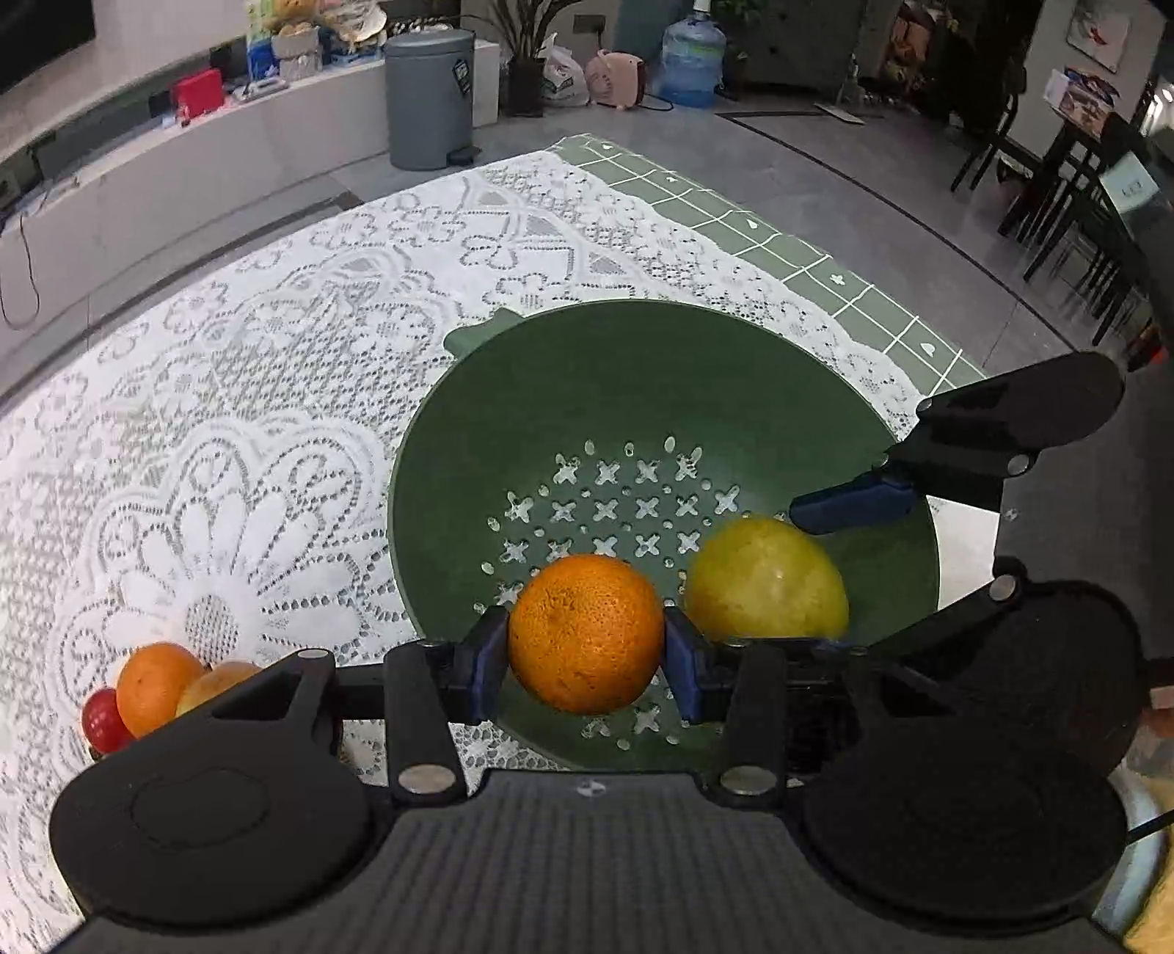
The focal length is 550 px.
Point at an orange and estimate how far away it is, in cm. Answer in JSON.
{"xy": [588, 621], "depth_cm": 13.1}
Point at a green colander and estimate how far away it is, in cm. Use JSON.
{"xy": [621, 428], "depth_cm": 27.6}
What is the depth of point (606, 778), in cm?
6.2
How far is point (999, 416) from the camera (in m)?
0.132
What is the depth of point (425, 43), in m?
1.009
